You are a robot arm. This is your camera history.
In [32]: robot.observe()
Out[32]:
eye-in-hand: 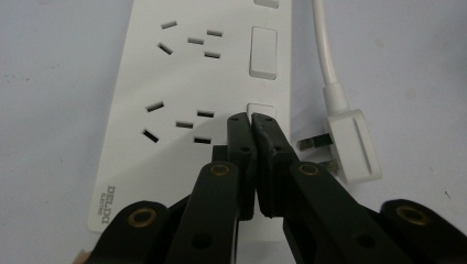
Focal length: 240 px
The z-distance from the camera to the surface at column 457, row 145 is 0.159 m.
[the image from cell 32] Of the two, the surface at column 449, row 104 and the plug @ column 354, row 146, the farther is the surface at column 449, row 104.
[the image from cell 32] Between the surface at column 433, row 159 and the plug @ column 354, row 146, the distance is 0.086 m.
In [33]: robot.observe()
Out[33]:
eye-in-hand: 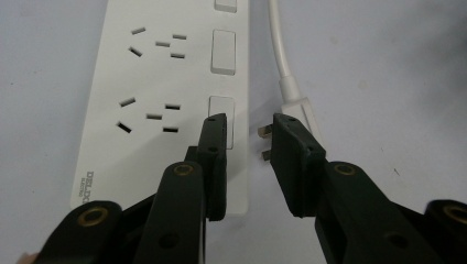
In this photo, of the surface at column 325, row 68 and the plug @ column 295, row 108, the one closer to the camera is the plug @ column 295, row 108.
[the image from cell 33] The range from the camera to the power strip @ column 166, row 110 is 0.126 m.
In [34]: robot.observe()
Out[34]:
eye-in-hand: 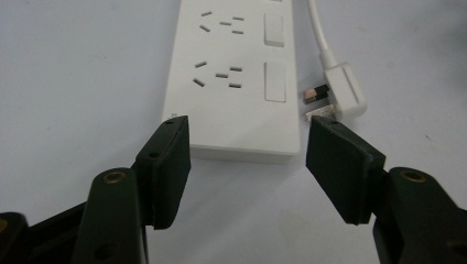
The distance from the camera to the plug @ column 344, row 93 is 0.151 m.
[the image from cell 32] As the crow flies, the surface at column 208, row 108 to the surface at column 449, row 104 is 0.172 m.
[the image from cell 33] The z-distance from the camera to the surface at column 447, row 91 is 0.198 m.
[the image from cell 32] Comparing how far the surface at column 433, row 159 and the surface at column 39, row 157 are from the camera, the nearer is the surface at column 39, row 157.
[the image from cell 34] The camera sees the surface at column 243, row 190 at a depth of 0.155 m.
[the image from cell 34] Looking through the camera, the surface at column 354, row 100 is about 0.149 m away.
